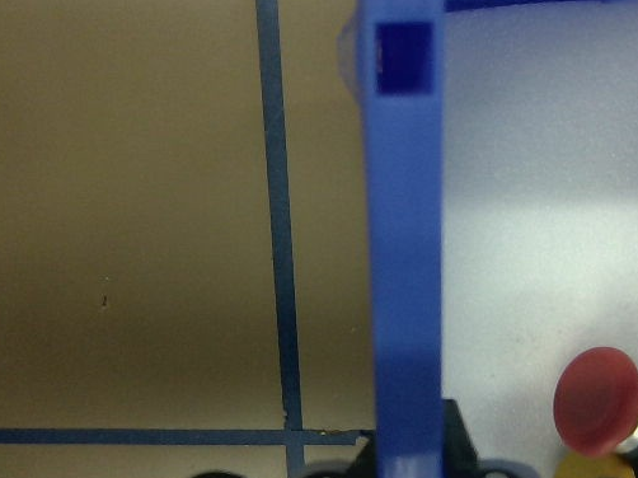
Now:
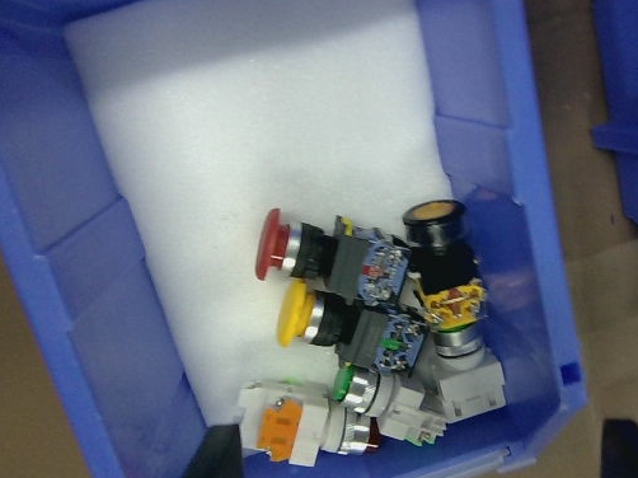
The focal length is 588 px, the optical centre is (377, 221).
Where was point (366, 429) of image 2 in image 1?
out of view
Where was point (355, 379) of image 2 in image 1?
out of view
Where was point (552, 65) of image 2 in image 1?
out of view
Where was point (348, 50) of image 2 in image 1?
out of view
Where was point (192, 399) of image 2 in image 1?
out of view
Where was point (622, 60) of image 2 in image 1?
out of view
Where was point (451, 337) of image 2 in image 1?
out of view
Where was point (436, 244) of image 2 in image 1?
out of view
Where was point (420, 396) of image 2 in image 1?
out of view
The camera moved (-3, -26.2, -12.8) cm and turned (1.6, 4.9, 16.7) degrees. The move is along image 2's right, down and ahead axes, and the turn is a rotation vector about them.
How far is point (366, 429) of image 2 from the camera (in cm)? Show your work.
In image 1: out of view, so can't triangulate
Depth by eye ≈ 32.4 cm
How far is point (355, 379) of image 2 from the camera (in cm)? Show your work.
In image 1: out of view, so can't triangulate
Depth by eye ≈ 31.4 cm
